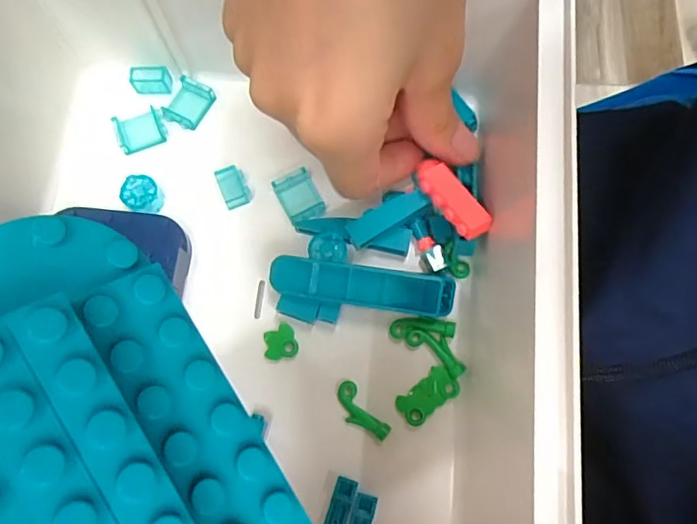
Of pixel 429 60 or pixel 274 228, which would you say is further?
pixel 274 228

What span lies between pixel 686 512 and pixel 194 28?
28.0 centimetres

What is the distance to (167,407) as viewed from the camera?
8.4cm

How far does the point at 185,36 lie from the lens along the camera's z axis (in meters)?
0.229

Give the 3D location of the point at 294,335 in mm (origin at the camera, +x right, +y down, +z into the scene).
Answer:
(-22, 29, 221)

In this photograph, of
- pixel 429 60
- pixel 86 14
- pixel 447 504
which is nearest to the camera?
pixel 429 60

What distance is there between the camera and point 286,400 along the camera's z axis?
0.703ft

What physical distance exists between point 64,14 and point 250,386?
16.7 centimetres

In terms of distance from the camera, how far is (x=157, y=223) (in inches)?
8.95

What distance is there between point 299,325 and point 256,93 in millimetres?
94

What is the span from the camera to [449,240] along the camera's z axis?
228 mm

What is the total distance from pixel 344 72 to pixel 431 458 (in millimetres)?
141

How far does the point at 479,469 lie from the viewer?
0.204m

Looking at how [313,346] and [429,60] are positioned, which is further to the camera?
[313,346]

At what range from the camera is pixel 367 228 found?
0.728 feet

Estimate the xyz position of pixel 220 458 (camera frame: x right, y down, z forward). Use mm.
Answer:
(-20, 30, 85)

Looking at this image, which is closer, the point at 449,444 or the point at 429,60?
the point at 429,60

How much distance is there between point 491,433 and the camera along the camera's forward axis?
20.7cm

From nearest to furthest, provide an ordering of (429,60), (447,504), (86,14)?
(429,60)
(447,504)
(86,14)

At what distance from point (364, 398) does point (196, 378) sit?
13.4cm

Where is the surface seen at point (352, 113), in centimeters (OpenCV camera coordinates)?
(0.1, -4.3, 15.8)

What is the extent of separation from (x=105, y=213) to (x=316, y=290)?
0.313 ft

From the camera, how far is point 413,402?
8.37 inches
